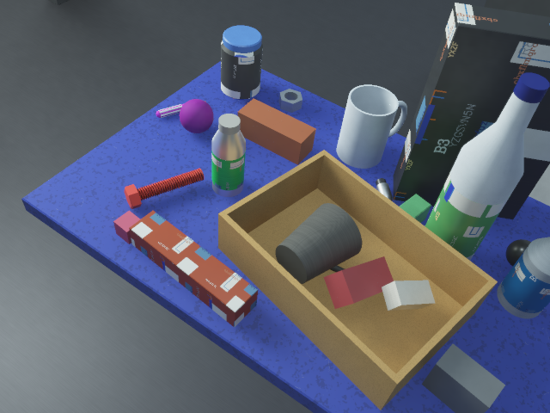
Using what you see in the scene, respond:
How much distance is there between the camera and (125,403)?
138.4 centimetres

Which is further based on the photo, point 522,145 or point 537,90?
point 522,145

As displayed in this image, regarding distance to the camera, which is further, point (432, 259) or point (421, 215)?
point (421, 215)

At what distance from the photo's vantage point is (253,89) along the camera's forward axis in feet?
3.15

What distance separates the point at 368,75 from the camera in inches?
96.63

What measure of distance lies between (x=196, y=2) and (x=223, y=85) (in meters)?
2.01

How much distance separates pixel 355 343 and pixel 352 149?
36.5 cm

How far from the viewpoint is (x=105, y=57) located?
93.52 inches

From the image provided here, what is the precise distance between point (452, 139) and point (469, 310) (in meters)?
0.24

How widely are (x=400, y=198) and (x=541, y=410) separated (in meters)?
0.35

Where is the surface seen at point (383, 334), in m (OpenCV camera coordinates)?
(0.139, 0.163, 0.677)

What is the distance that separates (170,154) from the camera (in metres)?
0.86

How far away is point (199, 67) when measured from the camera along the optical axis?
238.4 cm

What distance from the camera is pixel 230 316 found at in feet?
2.15

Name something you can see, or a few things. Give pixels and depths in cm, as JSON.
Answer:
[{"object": "jar", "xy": [241, 62], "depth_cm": 90.6}, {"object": "block", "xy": [407, 294], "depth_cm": 66.0}, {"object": "box", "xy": [476, 100], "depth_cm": 68.2}, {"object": "cup", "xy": [320, 243], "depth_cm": 67.0}]

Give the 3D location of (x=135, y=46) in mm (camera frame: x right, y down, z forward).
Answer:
(-643, -734, 2448)

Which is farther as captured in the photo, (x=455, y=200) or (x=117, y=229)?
(x=117, y=229)

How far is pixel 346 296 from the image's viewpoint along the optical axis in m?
0.64
